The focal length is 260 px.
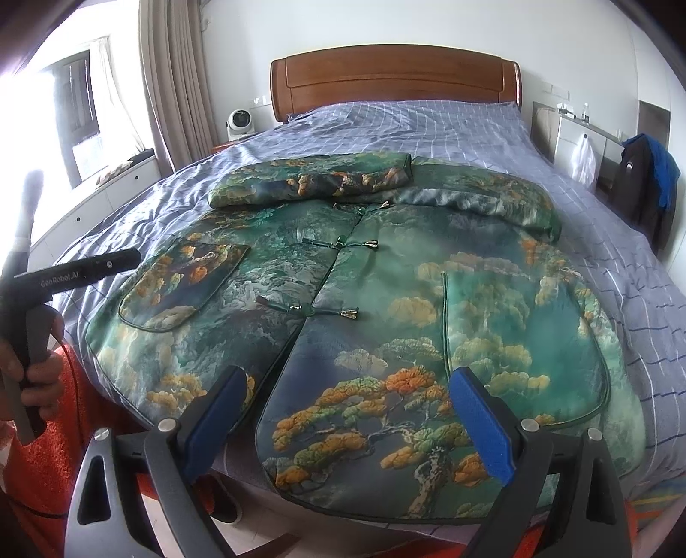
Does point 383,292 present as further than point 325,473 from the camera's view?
Yes

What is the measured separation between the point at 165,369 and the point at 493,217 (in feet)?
1.248

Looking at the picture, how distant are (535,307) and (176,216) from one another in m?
0.613

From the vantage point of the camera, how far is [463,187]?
31.6 centimetres

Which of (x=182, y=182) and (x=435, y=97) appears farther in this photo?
(x=435, y=97)

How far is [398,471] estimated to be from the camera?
0.107m

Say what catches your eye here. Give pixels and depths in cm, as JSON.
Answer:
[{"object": "white fan", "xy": [240, 122], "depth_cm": 171.4}, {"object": "wooden headboard", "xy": [395, 77], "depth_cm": 130.0}, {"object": "large green jacket", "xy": [386, 275], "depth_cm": 22.1}]

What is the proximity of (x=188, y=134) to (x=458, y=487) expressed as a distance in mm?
2502

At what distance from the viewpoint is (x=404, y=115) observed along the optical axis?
1.207 metres

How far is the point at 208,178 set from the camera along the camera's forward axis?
636 millimetres

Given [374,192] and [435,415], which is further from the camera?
[374,192]

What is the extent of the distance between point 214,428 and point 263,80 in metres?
2.420

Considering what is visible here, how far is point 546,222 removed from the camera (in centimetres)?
25.2

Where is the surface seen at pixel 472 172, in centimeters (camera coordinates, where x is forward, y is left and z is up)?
(36.0, -20.4, 19.7)

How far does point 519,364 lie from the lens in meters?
0.147

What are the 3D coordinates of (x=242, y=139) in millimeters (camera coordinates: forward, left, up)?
(1700, 820, 1222)

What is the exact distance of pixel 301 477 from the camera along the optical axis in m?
0.104

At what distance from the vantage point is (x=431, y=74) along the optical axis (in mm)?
1222
